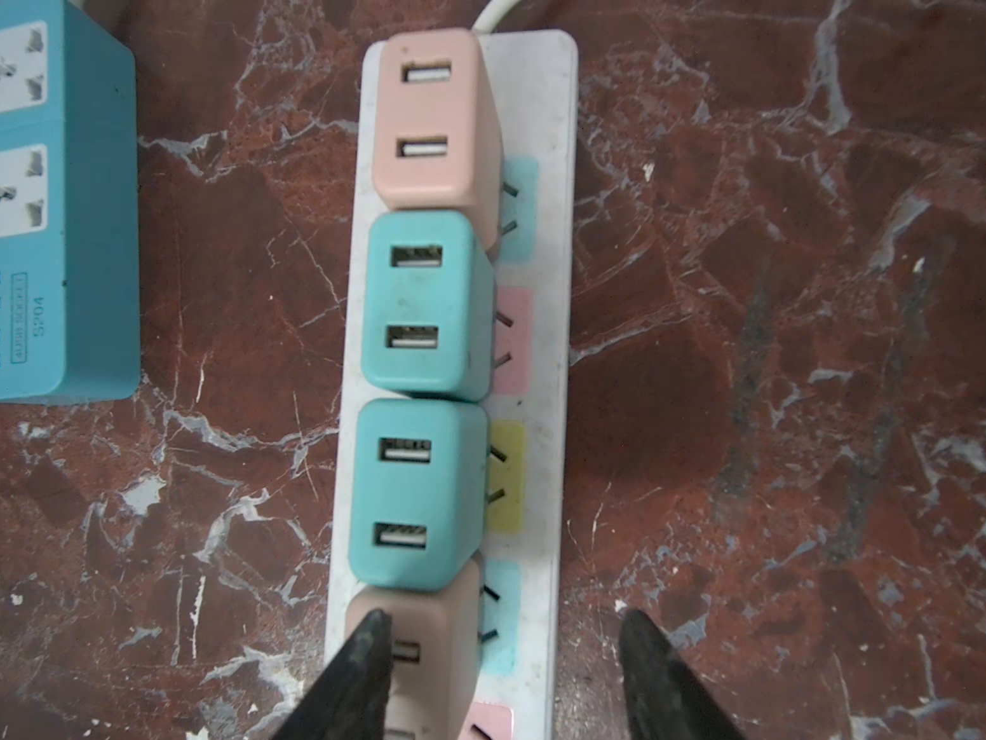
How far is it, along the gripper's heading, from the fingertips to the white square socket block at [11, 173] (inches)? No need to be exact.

5 inches.

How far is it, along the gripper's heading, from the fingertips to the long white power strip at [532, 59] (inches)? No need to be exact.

5 inches.

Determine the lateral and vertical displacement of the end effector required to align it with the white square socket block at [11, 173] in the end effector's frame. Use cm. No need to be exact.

Left 20 centimeters and up 8 centimeters.

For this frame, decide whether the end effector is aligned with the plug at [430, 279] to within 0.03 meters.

No.

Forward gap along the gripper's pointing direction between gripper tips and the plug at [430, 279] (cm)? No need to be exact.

4 centimeters.

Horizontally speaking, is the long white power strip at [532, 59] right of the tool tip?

Yes.

